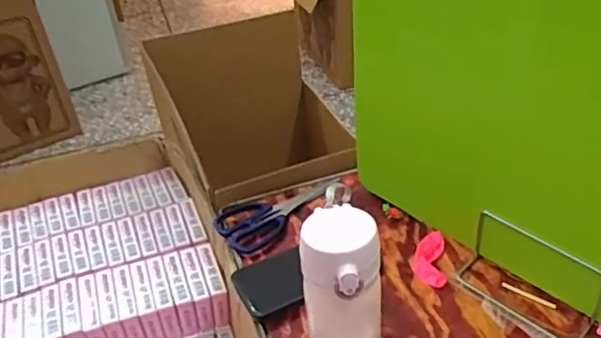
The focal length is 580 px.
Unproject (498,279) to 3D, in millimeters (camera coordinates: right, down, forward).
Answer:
(232, 129, 650)

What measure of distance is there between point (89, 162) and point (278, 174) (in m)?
0.315

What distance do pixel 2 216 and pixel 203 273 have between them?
34.3 centimetres

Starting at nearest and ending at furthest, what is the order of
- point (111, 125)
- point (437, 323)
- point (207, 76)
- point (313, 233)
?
point (313, 233)
point (437, 323)
point (207, 76)
point (111, 125)

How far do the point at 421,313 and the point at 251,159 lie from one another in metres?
0.826

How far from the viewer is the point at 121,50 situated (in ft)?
7.872

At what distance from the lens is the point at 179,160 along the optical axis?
91.0 centimetres

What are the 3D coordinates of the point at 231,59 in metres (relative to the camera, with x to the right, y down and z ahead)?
(-0.143, -0.237, 1.266)

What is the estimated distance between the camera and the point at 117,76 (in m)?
2.395

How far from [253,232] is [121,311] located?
192 mm

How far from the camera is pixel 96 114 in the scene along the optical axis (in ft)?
7.103

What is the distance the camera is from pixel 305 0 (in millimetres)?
2362

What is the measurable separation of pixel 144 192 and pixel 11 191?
19.5 cm

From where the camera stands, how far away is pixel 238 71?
1.286m

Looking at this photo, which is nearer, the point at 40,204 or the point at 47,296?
the point at 47,296

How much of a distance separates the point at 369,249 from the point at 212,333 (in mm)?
403

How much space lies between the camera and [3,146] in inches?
79.47

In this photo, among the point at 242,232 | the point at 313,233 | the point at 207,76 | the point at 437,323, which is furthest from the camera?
the point at 207,76

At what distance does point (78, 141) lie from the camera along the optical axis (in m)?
2.103

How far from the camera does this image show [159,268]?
0.796 meters

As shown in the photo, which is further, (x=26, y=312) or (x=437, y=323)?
(x=26, y=312)

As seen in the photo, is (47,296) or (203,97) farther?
(203,97)

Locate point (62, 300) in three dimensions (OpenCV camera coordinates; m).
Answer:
(-0.298, 0.167, 0.770)
